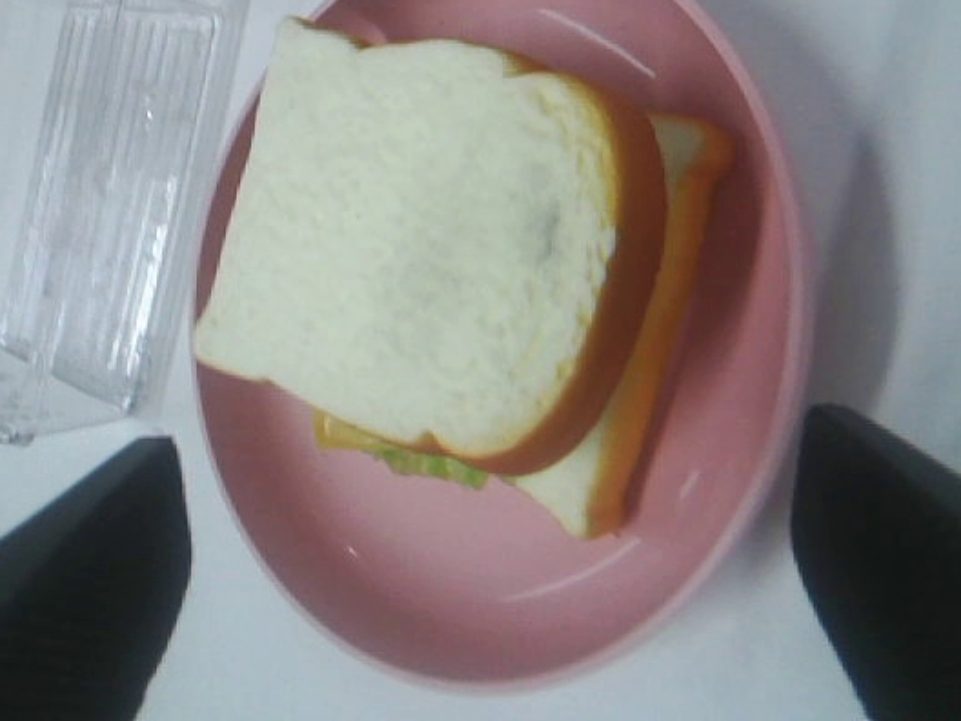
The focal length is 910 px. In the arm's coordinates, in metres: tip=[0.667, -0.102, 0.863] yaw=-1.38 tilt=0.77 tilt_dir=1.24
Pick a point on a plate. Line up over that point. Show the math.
Plate: at (455, 585)
Going straight down, the gripper lands at: (774, 390)
Gap right in the picture ≈ -0.091 m
Gap up in the picture ≈ -0.065 m
Picture right, in the arm's axes = (cos(yaw), sin(yaw)) = (cos(-1.38), sin(-1.38)) = (0.190, -0.982)
Picture up, in the arm's axes = (-sin(yaw), cos(yaw)) = (0.982, 0.190)
Move = gap right · picture right + gap up · picture up = -0.091 · (0.190, -0.982) + (-0.065) · (0.982, 0.190) = (-0.081, 0.077) m
Target = tip + move = (0.667, -0.102) + (-0.081, 0.077) = (0.586, -0.025) m
Length of the move = √((-0.081)² + 0.077²) = 0.112 m
Lined up before the move (within 0.02 m)? 0.112 ≥ 0.02, so no
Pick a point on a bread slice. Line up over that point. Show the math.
Bread slice: at (439, 264)
Going straight down, the gripper lands at: (774, 390)
Gap right in the picture ≈ -0.067 m
Gap up in the picture ≈ 0.028 m
Picture right, in the arm's axes = (cos(yaw), sin(yaw)) = (cos(-1.38), sin(-1.38)) = (0.190, -0.982)
Picture up, in the arm's axes = (-sin(yaw), cos(yaw)) = (0.982, 0.190)
Move = gap right · picture right + gap up · picture up = -0.067 · (0.190, -0.982) + 0.028 · (0.982, 0.190) = (0.015, 0.071) m
Target = tip + move = (0.667, -0.102) + (0.015, 0.071) = (0.682, -0.031) m
Length of the move = √(0.015² + 0.071²) = 0.073 m
Lined up before the move (within 0.02 m)? 0.073 ≥ 0.02, so no
